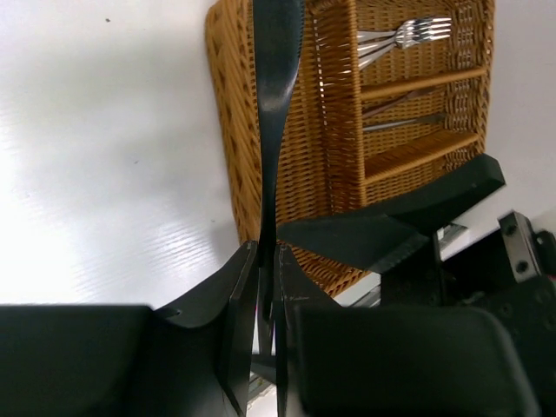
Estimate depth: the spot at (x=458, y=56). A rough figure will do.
Approximately 47 cm
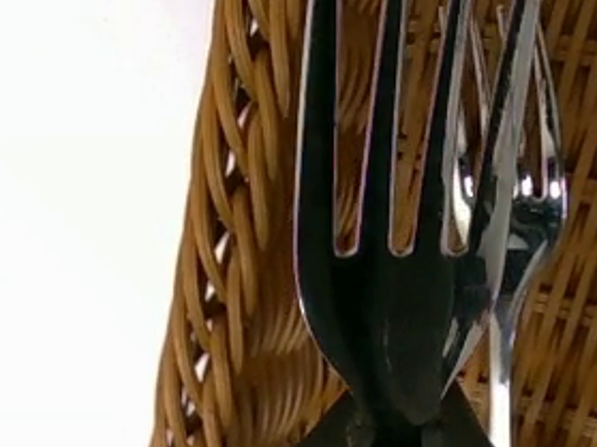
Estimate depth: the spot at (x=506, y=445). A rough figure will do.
Approximately 20 cm
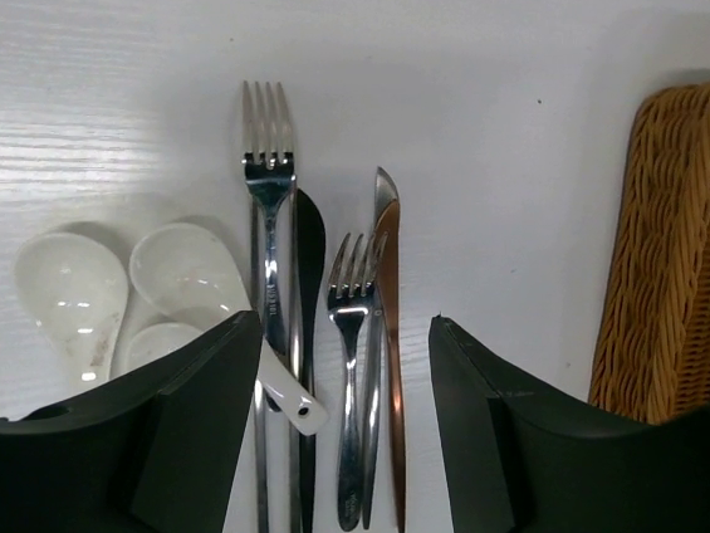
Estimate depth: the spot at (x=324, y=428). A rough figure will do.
Approximately 28 cm
